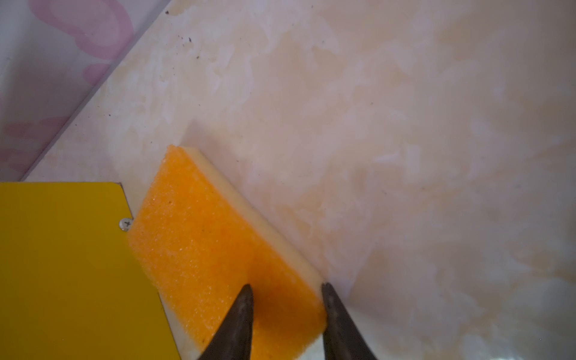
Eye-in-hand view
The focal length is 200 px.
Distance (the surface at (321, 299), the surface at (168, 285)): 0.086 metres
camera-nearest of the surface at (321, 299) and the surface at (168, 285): the surface at (321, 299)
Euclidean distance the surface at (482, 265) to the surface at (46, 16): 0.309 metres
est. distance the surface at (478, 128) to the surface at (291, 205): 0.085 metres
